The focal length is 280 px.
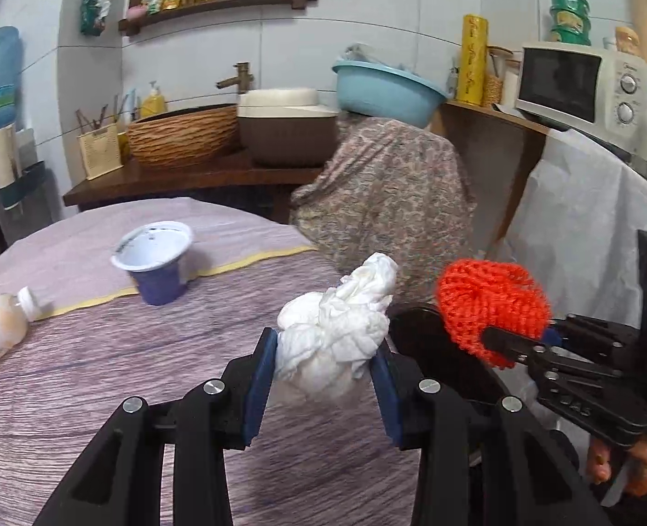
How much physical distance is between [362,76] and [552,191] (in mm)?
536

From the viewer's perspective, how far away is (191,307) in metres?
0.262

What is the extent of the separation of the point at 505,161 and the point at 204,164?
0.984 m

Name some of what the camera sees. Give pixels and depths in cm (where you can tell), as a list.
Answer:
- purple yogurt cup [156, 261]
- purple-clothed tabletop [92, 390]
- crumpled white tissue wad [336, 335]: 9.9 cm

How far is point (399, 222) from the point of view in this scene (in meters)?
0.721

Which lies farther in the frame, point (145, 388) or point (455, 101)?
point (455, 101)

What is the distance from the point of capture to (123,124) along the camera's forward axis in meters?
0.792

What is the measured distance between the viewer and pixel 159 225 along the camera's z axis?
28.4 centimetres

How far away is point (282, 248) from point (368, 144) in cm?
39.6

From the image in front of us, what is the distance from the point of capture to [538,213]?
0.481 metres

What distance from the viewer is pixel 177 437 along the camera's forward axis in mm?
53

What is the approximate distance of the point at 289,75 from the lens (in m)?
0.867

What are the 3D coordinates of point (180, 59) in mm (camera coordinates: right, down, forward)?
(-539, -766, 756)

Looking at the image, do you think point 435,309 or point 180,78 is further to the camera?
point 180,78

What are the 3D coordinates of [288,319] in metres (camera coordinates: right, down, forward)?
(-0.014, 0.023, 0.112)

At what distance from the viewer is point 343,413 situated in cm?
18.7

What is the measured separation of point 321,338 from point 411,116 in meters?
0.729

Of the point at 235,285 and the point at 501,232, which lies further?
the point at 501,232
